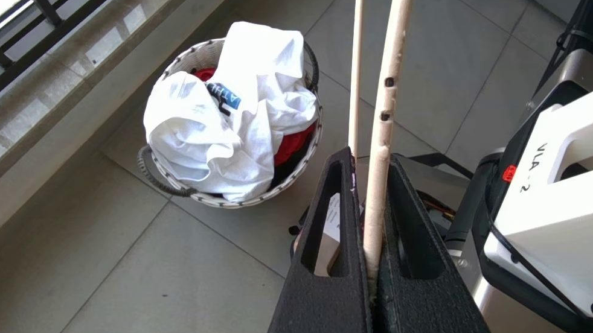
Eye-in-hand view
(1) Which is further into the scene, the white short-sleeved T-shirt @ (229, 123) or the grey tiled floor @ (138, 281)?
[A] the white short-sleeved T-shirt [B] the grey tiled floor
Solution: [B] the grey tiled floor
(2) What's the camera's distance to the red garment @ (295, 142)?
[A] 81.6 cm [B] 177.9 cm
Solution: [A] 81.6 cm
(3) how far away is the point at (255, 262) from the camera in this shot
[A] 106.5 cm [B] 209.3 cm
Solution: [A] 106.5 cm
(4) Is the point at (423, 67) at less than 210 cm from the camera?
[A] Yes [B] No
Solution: [A] Yes
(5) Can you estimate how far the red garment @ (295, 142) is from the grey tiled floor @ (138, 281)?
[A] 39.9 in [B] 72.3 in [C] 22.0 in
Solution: [C] 22.0 in
